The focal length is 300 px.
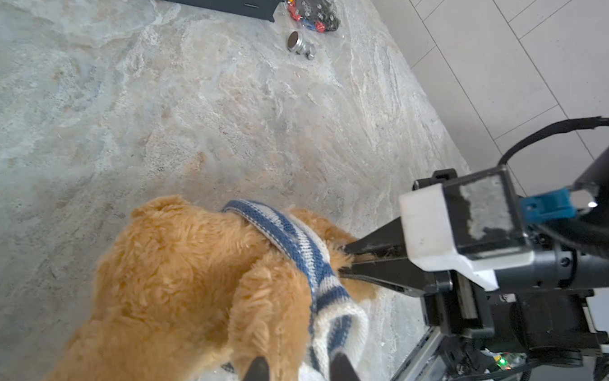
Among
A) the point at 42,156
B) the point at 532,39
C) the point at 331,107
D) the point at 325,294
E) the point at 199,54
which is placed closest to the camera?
the point at 325,294

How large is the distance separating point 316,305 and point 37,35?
1.193 feet

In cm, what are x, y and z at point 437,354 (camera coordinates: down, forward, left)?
(21.4, 42.0, -18.5)

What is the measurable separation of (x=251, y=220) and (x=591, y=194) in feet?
0.594

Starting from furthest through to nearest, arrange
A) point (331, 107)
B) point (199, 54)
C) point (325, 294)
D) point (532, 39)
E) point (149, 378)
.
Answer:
point (532, 39), point (331, 107), point (199, 54), point (325, 294), point (149, 378)

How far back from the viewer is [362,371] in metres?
0.350

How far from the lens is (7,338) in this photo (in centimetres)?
20.9

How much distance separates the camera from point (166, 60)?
0.364m

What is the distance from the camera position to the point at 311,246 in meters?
0.193

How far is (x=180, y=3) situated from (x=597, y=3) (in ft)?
2.182

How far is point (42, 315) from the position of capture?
8.78 inches

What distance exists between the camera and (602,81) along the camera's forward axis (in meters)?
0.540

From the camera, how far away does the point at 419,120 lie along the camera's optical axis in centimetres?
63.0

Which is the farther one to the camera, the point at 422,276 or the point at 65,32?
the point at 65,32

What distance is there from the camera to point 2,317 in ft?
0.694

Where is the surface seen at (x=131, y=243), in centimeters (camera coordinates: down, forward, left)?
(2.7, 16.1, 9.4)

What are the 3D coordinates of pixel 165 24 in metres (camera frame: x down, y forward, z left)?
(-0.196, 0.383, 0.176)

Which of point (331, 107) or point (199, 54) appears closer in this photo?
point (199, 54)

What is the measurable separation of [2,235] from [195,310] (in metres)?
0.191

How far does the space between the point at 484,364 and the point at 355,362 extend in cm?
37.4

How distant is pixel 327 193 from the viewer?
1.382ft

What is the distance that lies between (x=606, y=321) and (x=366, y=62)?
0.502 metres

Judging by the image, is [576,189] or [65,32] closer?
[576,189]
